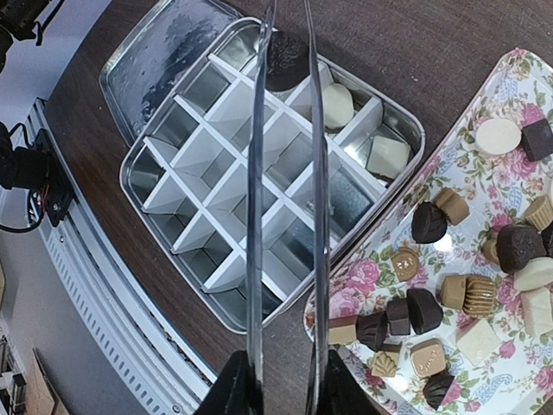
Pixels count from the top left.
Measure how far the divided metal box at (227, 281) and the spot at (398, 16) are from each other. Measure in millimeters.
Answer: 276 millimeters
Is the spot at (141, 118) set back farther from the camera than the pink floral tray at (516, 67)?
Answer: yep
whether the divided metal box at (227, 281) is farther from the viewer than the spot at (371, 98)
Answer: yep
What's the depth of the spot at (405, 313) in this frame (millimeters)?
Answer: 173 millimeters
